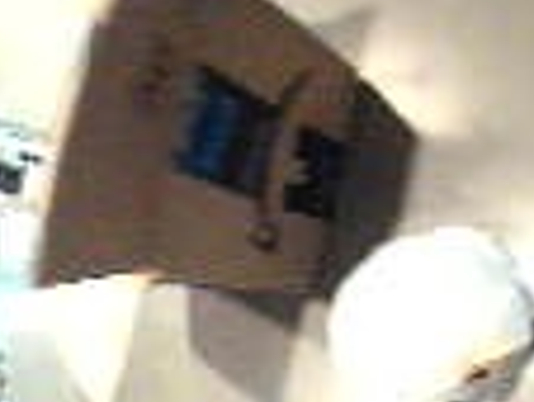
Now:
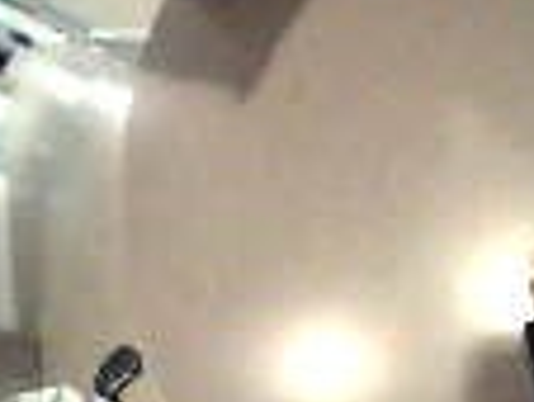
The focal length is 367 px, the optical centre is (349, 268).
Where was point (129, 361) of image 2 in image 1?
out of view
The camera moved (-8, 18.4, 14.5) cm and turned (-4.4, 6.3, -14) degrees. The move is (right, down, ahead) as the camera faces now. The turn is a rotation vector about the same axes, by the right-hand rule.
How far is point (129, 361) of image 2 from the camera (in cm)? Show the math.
In image 1: out of view, so can't triangulate
Depth: about 38.5 cm
